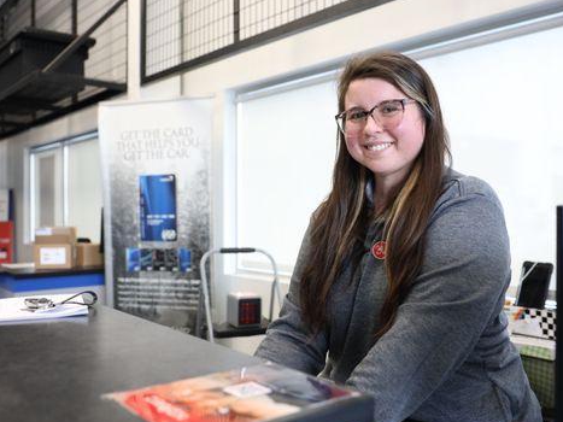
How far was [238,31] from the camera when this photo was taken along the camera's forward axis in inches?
139

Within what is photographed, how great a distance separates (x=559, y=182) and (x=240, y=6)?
227 cm

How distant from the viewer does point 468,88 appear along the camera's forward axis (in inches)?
98.7

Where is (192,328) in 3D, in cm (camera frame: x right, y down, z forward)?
(-57, 75, 355)

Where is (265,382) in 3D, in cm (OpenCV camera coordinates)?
(-1, 16, 51)

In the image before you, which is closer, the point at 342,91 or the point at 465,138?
the point at 342,91

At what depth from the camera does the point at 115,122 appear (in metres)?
3.81

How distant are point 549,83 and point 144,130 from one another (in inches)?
98.8

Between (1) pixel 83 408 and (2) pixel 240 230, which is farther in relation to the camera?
(2) pixel 240 230

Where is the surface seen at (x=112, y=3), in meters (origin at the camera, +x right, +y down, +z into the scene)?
(-1.55, -1.91, 5.18)

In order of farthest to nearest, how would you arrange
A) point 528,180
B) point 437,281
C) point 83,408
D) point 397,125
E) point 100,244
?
point 100,244 > point 528,180 > point 397,125 > point 437,281 > point 83,408

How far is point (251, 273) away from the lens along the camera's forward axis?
3.73 meters

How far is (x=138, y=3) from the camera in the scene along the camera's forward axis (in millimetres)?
4134

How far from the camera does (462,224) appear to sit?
105cm

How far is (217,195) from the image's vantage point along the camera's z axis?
3.78 m

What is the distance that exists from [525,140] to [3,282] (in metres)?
3.37

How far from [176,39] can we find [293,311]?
3.25 meters

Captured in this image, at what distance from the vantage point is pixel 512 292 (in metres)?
2.23

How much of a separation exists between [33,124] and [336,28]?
463cm

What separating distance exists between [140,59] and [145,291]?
5.69 feet

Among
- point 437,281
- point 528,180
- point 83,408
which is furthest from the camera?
point 528,180

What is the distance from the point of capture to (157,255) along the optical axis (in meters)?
3.68

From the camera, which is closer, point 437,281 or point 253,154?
point 437,281
